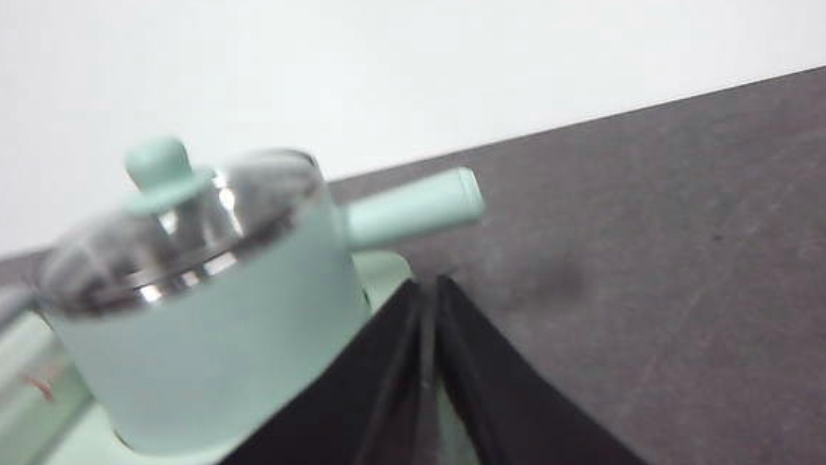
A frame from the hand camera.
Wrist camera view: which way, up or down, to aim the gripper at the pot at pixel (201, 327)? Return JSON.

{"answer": "down"}

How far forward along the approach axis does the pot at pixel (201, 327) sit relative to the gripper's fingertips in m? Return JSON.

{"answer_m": 0.148}

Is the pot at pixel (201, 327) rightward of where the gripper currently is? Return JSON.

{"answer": false}

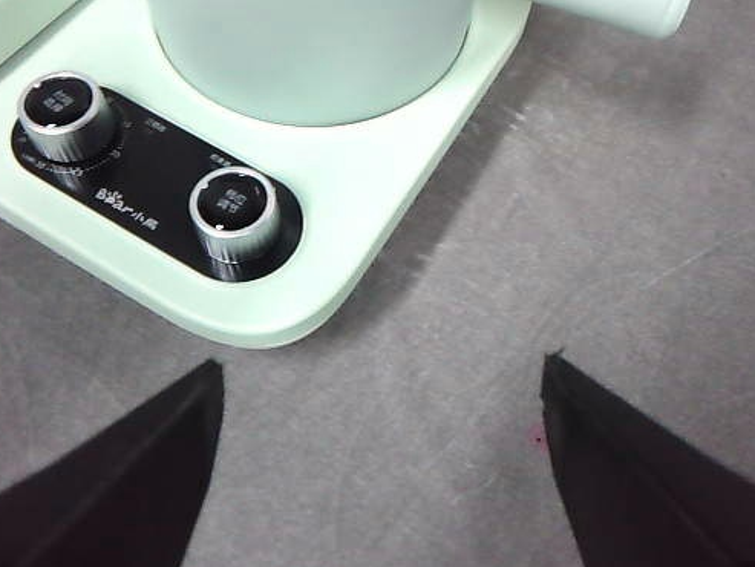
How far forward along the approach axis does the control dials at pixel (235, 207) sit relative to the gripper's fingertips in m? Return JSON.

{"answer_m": 0.143}

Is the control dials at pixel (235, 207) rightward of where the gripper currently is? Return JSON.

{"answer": false}

